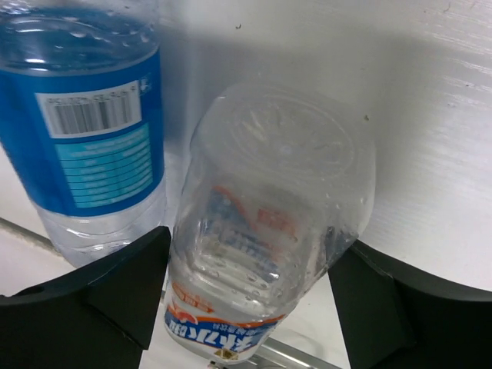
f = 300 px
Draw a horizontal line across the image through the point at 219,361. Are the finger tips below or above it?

above

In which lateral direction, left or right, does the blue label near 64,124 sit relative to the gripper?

left

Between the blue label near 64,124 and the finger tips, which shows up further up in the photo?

the blue label near 64,124

